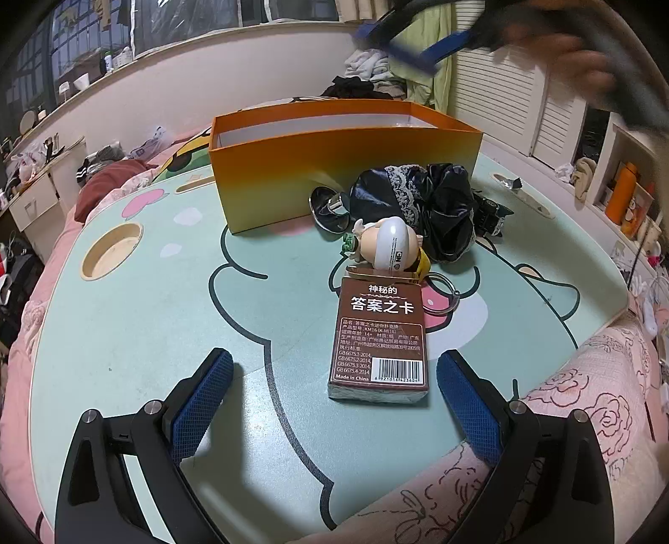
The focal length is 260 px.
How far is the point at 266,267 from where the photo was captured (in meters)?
0.159

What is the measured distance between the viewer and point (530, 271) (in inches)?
6.40

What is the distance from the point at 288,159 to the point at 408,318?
0.409 feet

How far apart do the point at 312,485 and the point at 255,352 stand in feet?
0.225

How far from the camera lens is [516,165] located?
79.0cm

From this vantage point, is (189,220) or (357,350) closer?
(357,350)

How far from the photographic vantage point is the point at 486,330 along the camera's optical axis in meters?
0.128

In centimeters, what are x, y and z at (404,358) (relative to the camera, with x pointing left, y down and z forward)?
(-2.8, 3.5, 9.8)

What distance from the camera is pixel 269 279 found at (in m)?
0.153

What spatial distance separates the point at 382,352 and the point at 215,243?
0.141 metres

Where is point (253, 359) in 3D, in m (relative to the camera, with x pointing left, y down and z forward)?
(0.039, 0.042, 0.116)

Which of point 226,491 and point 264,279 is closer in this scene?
point 226,491

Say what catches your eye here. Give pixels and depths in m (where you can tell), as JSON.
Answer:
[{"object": "black bag", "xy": [424, 208], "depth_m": 0.140}, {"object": "orange bottle", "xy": [622, 196]}, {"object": "orange box", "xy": [335, 166], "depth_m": 0.178}, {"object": "pink floral quilt", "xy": [589, 398]}, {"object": "brown card box", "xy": [380, 339], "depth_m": 0.104}, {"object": "small figurine keychain", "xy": [390, 244], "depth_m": 0.130}]

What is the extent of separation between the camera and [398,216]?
145mm

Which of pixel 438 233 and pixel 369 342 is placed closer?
pixel 369 342

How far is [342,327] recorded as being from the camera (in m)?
0.108

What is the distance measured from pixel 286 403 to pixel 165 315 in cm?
9.2

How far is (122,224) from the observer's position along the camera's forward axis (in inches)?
7.82
